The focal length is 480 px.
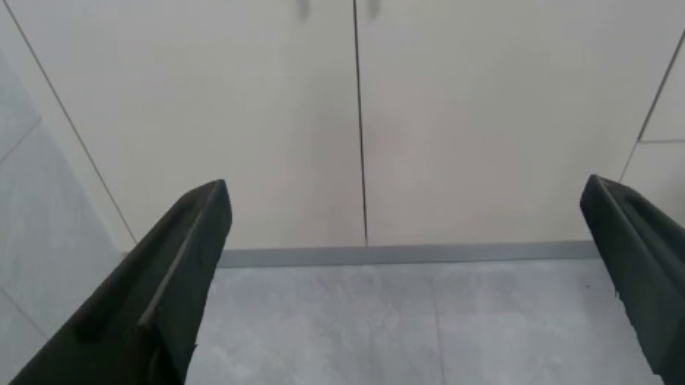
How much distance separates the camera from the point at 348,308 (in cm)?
91.9

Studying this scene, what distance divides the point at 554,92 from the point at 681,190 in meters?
0.334

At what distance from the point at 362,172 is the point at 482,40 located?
0.882ft

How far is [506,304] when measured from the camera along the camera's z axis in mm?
892

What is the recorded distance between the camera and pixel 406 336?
0.863m

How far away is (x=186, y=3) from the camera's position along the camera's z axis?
589 millimetres

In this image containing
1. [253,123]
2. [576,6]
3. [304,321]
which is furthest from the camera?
[304,321]

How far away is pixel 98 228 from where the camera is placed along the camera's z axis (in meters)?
0.825

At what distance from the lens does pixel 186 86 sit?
0.664m

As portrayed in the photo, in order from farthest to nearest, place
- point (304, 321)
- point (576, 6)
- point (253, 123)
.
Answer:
1. point (304, 321)
2. point (253, 123)
3. point (576, 6)

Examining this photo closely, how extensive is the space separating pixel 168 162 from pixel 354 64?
1.076 ft

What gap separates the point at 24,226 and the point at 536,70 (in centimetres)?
71.6

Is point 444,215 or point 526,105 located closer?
point 526,105

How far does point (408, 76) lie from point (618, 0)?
27.1 cm

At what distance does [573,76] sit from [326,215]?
17.27 inches

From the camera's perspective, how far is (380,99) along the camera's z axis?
26.44 inches

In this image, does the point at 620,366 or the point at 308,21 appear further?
the point at 620,366

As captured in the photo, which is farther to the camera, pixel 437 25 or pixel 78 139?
pixel 78 139

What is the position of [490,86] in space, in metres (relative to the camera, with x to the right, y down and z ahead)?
(0.204, -0.146, 0.651)

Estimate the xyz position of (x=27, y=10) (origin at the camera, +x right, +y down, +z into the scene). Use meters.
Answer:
(-0.375, -0.216, 0.598)

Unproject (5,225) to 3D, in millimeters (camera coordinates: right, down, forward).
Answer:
(-424, 42, 622)

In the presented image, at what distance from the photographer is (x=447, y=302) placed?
90.8 centimetres

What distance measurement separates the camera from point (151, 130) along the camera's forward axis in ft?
2.337
